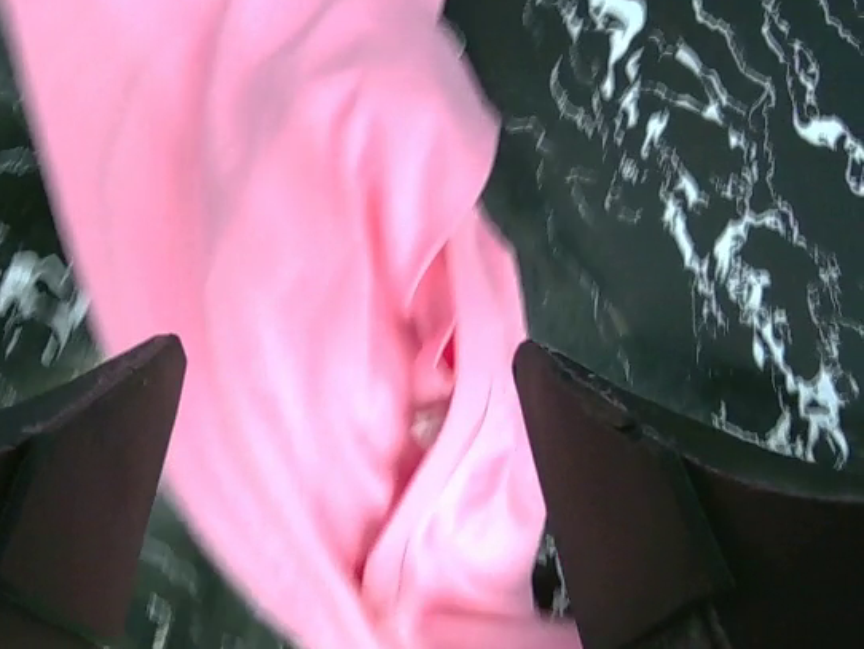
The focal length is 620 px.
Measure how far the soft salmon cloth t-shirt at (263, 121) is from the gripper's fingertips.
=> I estimate 14.2 cm.
